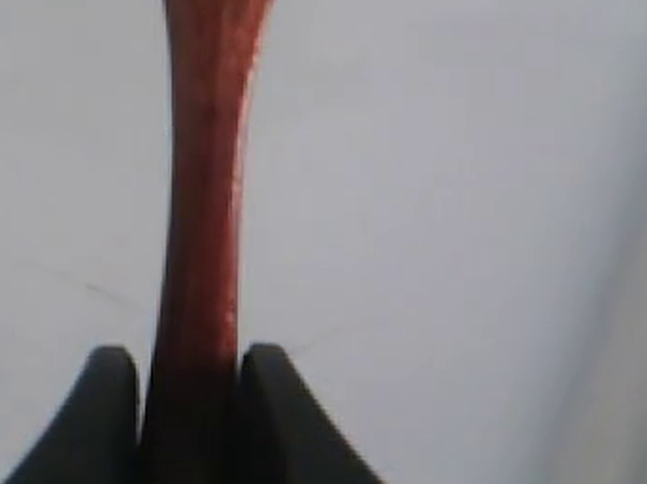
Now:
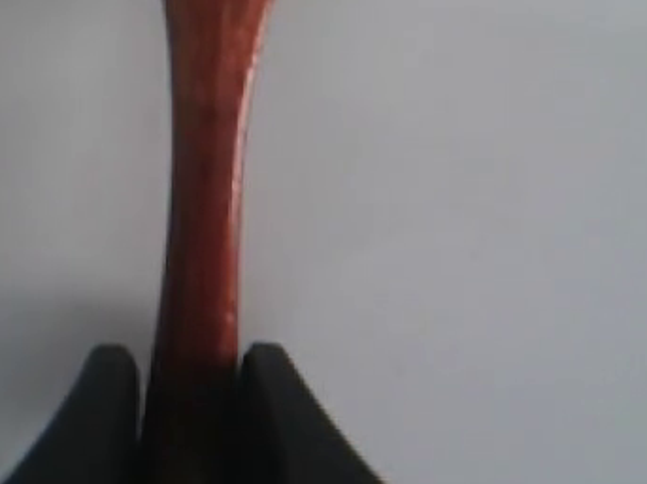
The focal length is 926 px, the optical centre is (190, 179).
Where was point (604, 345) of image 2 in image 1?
[455, 133]
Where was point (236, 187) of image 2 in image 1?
moved
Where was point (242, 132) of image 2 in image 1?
moved
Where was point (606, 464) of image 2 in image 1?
[462, 225]
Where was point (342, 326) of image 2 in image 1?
[271, 120]
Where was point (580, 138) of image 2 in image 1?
out of view
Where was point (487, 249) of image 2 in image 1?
[370, 61]
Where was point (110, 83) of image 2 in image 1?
out of view
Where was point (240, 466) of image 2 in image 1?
on the gripper
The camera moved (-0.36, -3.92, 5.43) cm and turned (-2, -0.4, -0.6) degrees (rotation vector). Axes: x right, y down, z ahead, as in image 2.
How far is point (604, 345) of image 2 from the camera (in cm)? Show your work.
Same point in image 1: (455, 133)
Lens distortion: small
With the camera's turn undone = (455, 133) rotated by (2, 0.4, 0.6) degrees = (463, 103)
Shift in y = 103 - 345 = -242 px
Pixels from centre = 103 - 179 = -76 px
Depth = (focal length * move down - pixels from centre * move ahead) / shift = (926 * (-3.92) - (-76) * 5.43) / (-242) = (-3629.92 - (-412.68)) / (-242) = -3217.24 / (-242) = 13.3 cm
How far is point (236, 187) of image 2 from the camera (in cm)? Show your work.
Same point in image 1: it moved, so can't triangulate
Estimated depth ≈ 10.1 cm
